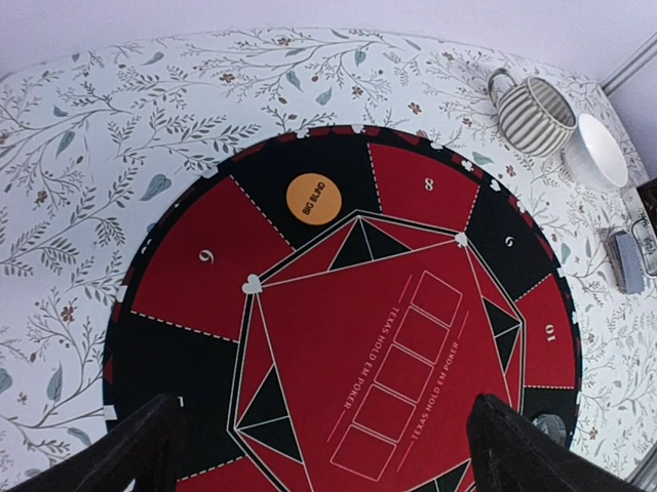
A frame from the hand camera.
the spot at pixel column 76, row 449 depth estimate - 0.19 metres
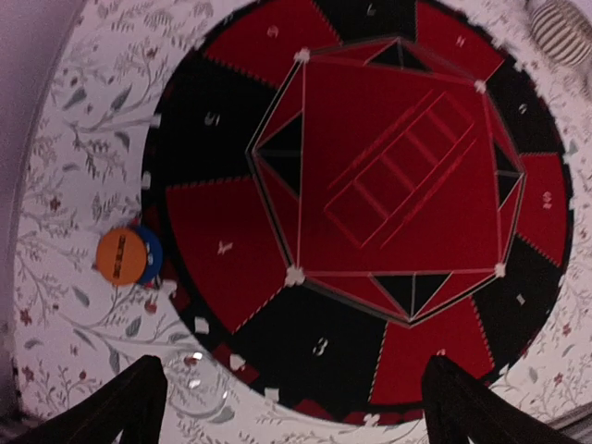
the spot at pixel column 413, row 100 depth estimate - 0.28 metres
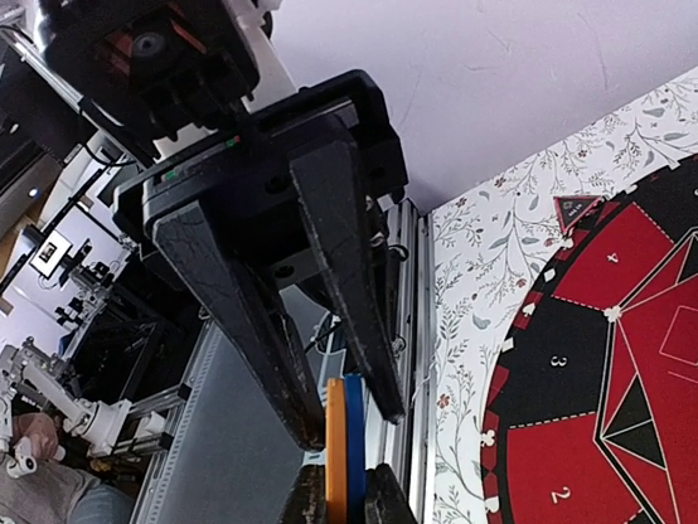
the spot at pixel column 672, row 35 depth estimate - 0.43 metres
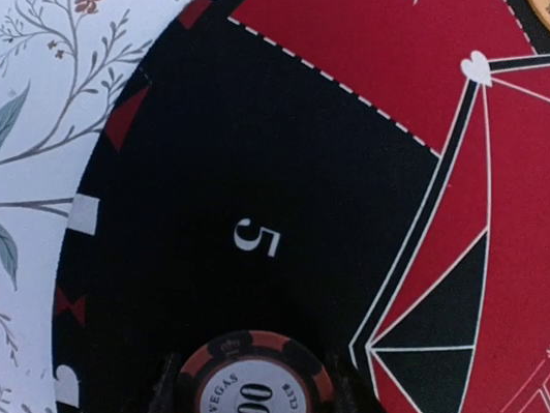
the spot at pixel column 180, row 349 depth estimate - 0.10 metres
